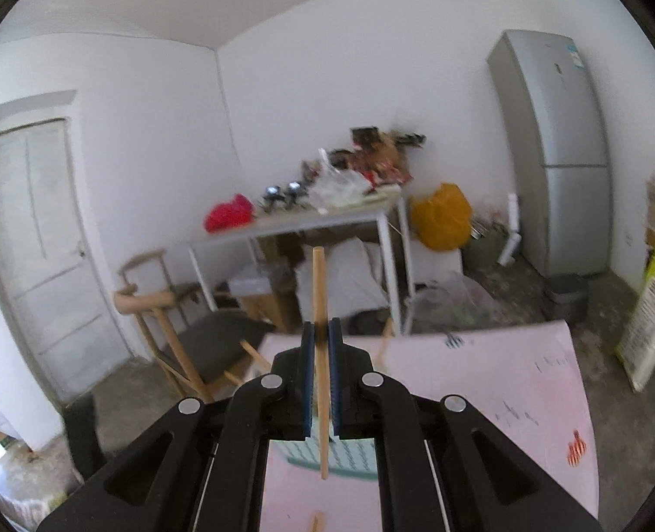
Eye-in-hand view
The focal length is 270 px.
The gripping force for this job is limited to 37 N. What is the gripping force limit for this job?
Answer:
37 N.
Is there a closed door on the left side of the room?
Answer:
Yes, there is.
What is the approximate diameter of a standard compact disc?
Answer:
A standard compact disc is approximately 12 centimetres in diameter.
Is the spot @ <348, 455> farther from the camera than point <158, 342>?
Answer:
no
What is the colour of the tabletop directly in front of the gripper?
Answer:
Pale pink.
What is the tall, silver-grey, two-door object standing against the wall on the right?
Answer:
A refrigerator.
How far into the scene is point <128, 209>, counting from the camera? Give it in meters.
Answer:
Approximately 1.46 m.
